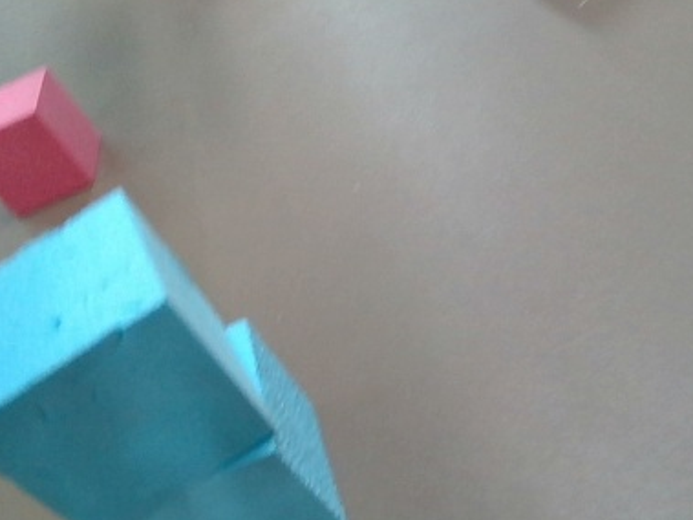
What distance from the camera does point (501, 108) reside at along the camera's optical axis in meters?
0.380

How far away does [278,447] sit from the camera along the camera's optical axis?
0.701 ft

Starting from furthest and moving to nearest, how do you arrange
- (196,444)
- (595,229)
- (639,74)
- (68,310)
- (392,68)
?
(392,68)
(639,74)
(595,229)
(196,444)
(68,310)

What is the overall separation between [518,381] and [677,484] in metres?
0.068

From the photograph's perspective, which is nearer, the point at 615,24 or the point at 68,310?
the point at 68,310

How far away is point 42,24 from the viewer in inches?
29.90

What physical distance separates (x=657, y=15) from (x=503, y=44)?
87mm

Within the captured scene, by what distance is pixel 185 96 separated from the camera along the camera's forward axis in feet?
1.735

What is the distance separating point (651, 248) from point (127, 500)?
0.216 metres

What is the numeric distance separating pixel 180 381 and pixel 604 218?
19.9 centimetres

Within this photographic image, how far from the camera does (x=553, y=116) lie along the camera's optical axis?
0.361 meters

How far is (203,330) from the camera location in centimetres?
19.3

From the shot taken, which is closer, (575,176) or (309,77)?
(575,176)

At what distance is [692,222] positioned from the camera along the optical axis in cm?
28.2

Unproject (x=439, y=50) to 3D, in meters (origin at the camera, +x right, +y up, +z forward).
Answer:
(0.059, 0.130, 0.445)

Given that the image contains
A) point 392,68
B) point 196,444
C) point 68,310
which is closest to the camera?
point 68,310

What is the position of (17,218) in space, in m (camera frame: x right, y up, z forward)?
(-0.222, 0.027, 0.497)

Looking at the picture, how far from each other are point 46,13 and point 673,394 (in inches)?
29.69

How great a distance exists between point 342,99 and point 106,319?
29.9cm

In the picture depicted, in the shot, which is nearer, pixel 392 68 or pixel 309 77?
pixel 392 68

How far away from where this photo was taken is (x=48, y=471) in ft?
0.614

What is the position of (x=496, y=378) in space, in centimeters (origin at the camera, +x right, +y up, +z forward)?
(5.8, -4.5, 26.7)

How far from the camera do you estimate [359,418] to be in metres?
0.279
